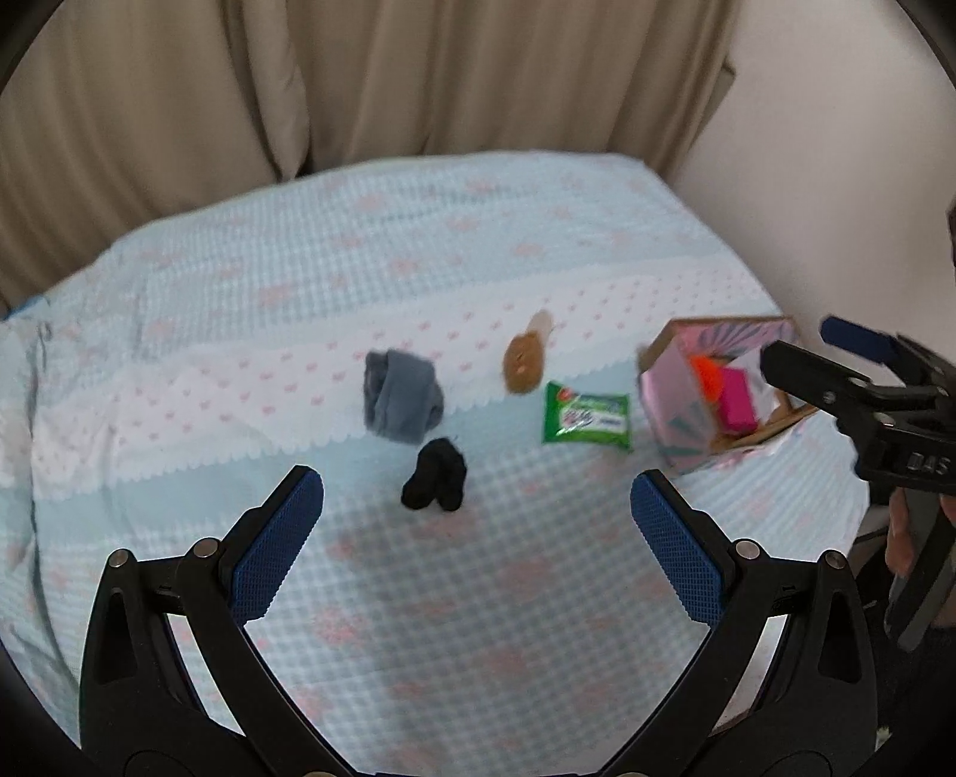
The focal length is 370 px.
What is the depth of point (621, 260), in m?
0.623
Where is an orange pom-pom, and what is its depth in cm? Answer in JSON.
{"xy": [708, 370], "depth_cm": 42.8}
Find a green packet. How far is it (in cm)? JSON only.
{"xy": [575, 416], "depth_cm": 41.5}
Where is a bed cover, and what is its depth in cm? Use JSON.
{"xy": [509, 635], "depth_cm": 29.7}
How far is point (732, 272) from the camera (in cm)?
66.2
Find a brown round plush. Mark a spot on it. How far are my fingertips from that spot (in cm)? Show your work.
Where the fingertips would meet: at (475, 465), depth ≈ 13.1 cm
Brown round plush: at (526, 352), depth ≈ 43.6 cm
Forward = object depth - fingertip depth = 43.6 - 13.1 = 30.5 cm
Right of the fingertips ≈ 5.9 cm
Down from the fingertips ≈ -5.6 cm
Distance = √(forward² + right² + down²) = √(30.5² + 5.9² + (-5.6)²) = 31.6 cm
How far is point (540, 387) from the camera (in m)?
0.463
